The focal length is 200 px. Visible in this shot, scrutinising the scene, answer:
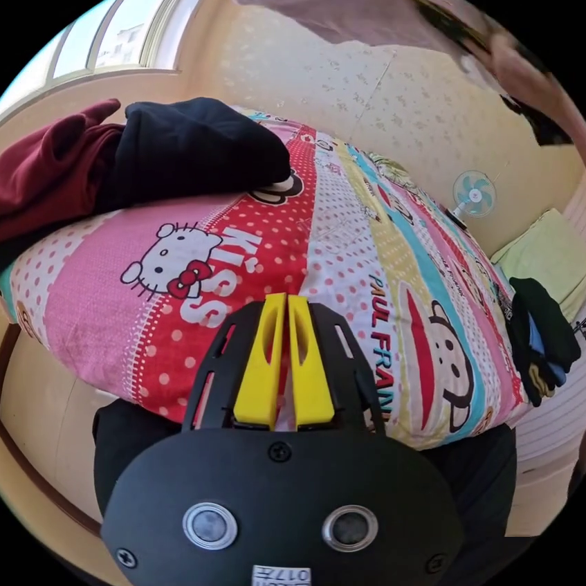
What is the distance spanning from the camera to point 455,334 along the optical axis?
0.246 metres

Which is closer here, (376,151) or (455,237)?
(455,237)

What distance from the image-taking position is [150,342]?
0.364 feet

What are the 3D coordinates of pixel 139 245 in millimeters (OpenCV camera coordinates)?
(-140, -44, 143)

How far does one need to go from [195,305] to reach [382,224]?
0.401 meters

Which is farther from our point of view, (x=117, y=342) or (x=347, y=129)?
(x=347, y=129)

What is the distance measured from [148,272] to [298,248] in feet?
0.498

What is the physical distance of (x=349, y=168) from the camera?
635 millimetres

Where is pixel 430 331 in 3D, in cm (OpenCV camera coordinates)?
(18.4, 5.0, 22.1)

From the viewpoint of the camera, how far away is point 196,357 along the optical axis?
118mm

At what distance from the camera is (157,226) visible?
0.164m

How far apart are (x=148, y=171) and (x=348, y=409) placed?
27.9cm

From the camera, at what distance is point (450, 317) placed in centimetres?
28.4

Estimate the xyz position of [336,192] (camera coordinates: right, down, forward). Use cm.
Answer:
(9.6, -22.0, 39.3)

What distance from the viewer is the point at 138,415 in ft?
0.345

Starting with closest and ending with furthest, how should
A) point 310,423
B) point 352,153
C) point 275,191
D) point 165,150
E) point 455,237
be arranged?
point 310,423 → point 165,150 → point 275,191 → point 455,237 → point 352,153

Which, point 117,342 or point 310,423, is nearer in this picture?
point 310,423

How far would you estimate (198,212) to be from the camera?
0.649 feet

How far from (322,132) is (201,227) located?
1509 mm

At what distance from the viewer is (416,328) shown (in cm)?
21.1

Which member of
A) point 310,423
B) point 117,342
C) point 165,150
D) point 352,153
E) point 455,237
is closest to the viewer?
point 310,423

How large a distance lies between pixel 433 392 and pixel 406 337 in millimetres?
72
